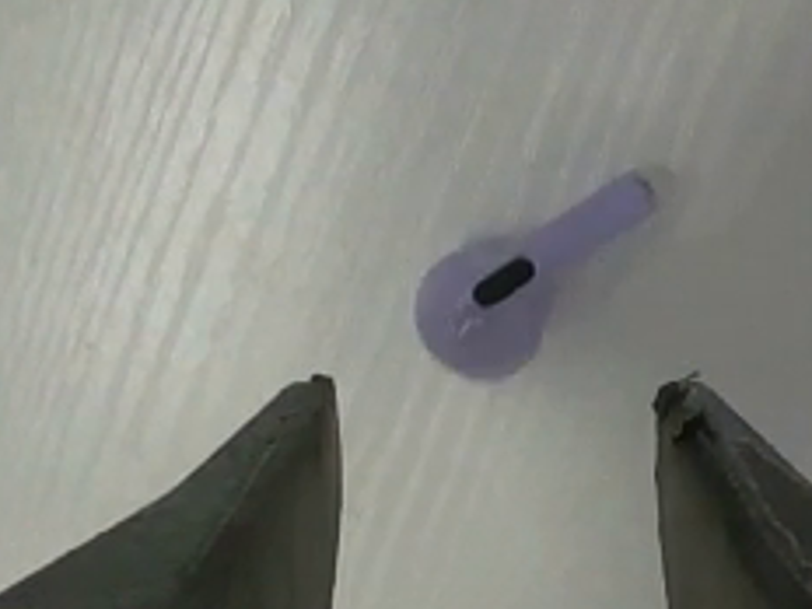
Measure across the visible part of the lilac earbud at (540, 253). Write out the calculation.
Actual size ≈ 3.3 cm
Opposite edges: (437, 357), (615, 178)
Size in pixels = √((615 - 437)² + (357 - 178)²) = 252 px
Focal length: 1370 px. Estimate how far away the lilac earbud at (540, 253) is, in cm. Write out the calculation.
Distance from the camera = focal length · actual size / size in pixels = 1370 · 3.3 / 252 = 17.9 cm
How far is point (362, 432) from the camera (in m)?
0.181
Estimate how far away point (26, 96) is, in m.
0.177
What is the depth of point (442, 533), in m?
0.183
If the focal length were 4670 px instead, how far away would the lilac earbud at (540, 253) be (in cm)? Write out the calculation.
Distance from the camera = focal length · actual size / size in pixels = 4670 · 3.3 / 252 = 61.2 cm
